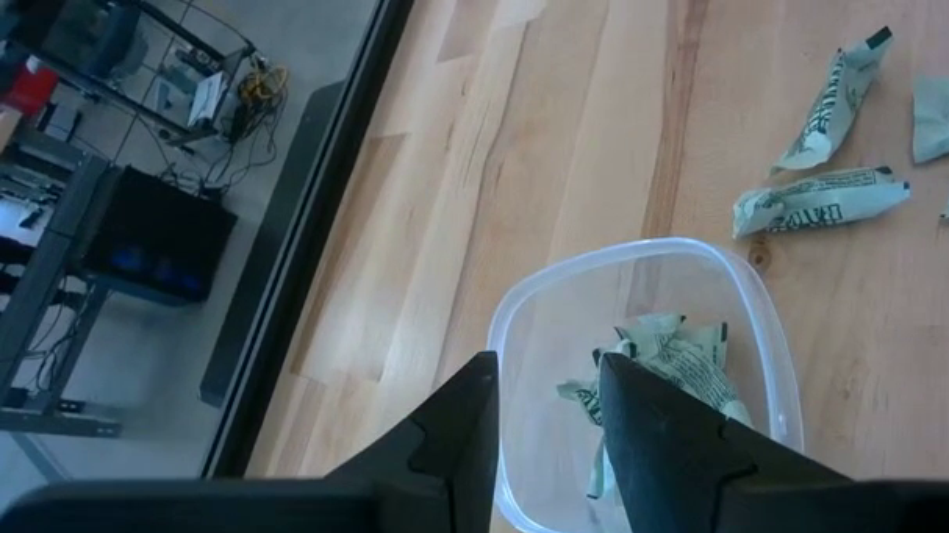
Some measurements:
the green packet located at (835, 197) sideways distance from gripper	Right by 10 centimeters.
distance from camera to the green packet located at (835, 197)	17 centimeters.
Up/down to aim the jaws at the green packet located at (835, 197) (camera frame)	Up.
